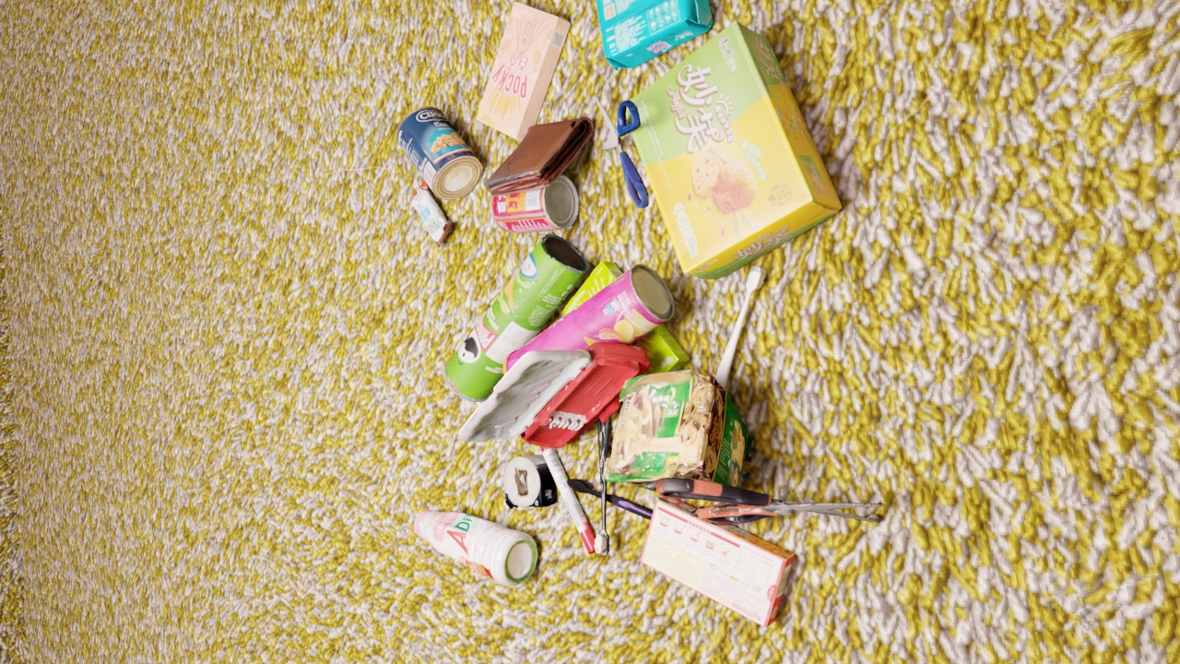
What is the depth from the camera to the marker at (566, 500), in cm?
102.9
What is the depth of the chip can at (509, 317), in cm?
105.3
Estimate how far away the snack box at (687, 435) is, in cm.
86.3
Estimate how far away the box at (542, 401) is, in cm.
93.4
